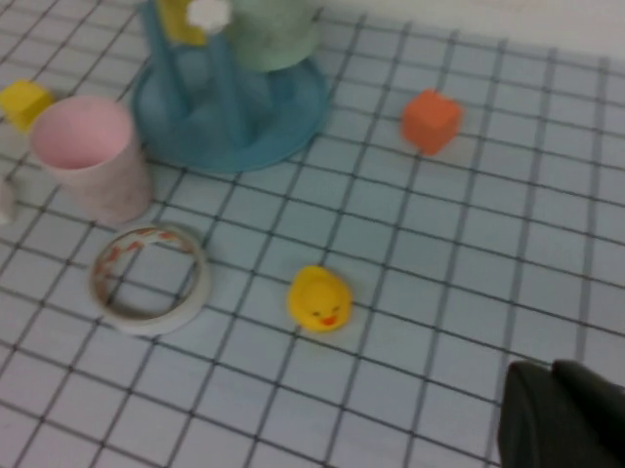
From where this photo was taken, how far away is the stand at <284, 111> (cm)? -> 56.2 cm
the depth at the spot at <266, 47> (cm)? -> 49.2 cm
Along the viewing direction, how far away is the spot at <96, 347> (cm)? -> 44.6 cm
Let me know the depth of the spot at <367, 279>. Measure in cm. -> 46.7 cm
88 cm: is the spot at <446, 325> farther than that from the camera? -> nope
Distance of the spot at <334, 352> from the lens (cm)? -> 43.5 cm
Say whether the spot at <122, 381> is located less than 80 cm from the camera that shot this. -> yep
